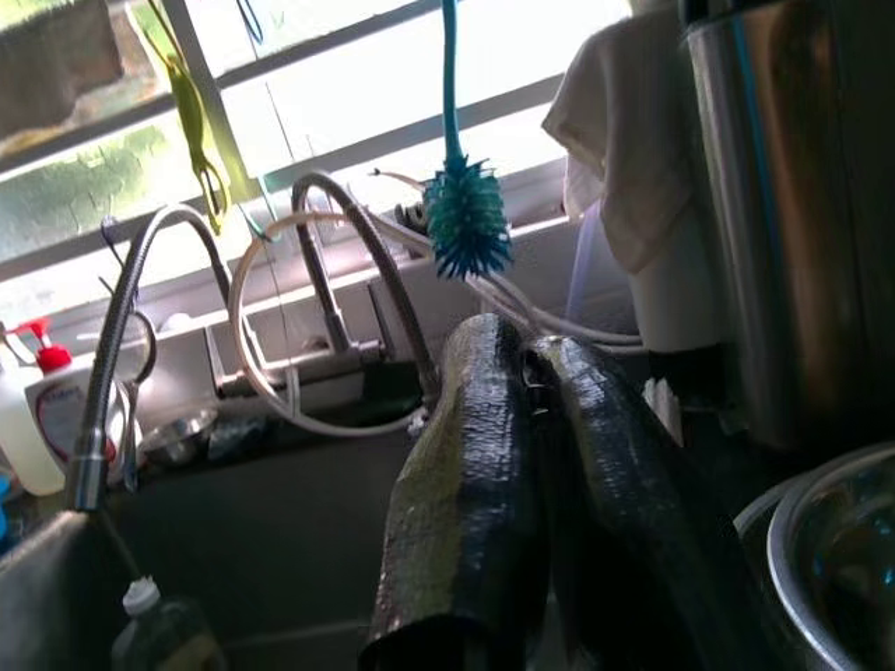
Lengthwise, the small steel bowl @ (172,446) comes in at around 7.8 centimetres.
